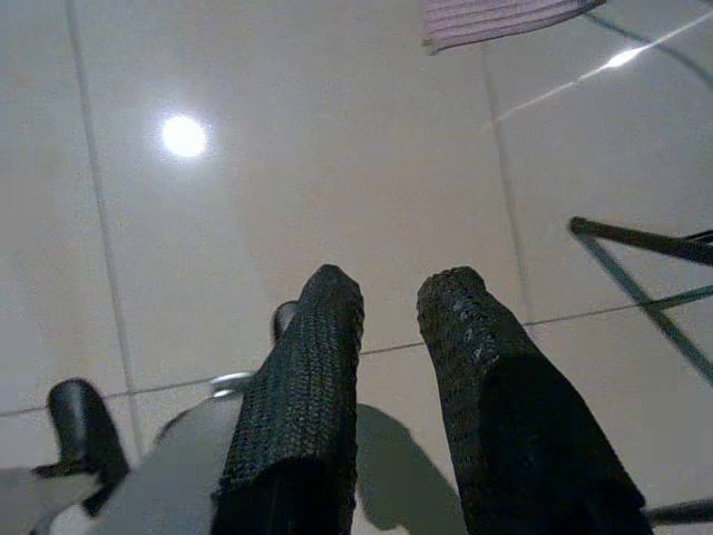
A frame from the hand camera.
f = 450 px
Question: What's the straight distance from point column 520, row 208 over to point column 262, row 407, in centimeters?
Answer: Approximately 68.3 cm.

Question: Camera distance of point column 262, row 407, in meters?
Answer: Approximately 0.062 m.

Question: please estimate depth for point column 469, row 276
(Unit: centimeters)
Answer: Approximately 9.0 cm.

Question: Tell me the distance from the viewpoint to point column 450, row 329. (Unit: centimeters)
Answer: Approximately 8.1 cm.

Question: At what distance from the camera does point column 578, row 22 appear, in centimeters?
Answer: Approximately 70.4 cm.

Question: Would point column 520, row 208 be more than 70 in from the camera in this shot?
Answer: No.

